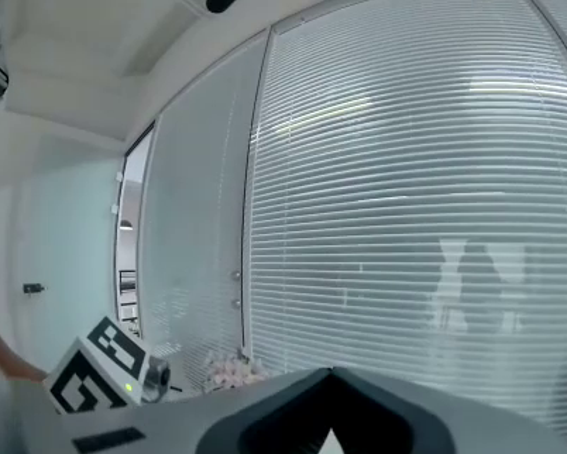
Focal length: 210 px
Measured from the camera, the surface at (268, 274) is 69 cm away.
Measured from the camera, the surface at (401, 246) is 45 cm away.
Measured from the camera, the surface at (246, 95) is 94 cm away.
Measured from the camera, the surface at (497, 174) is 33 cm away.
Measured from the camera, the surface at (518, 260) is 28 cm away.
